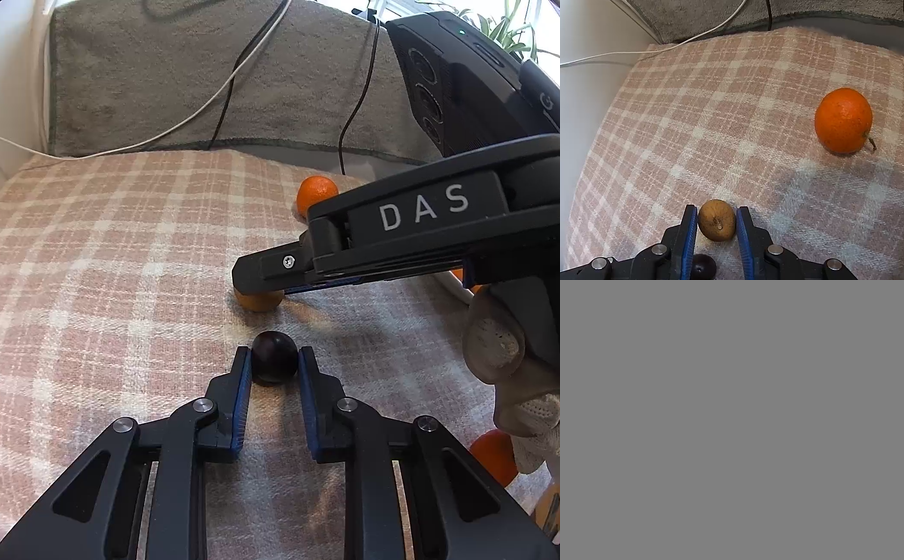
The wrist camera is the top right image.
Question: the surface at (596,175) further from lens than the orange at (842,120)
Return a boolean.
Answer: true

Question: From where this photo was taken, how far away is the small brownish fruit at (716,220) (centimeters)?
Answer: approximately 11.4 centimeters

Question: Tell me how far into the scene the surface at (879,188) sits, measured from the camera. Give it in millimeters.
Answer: approximately 92 millimeters

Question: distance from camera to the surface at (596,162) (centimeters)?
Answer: approximately 23.9 centimeters

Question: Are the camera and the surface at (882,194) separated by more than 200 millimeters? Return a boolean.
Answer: false

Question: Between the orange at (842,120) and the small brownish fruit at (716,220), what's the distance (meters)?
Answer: approximately 0.092 meters

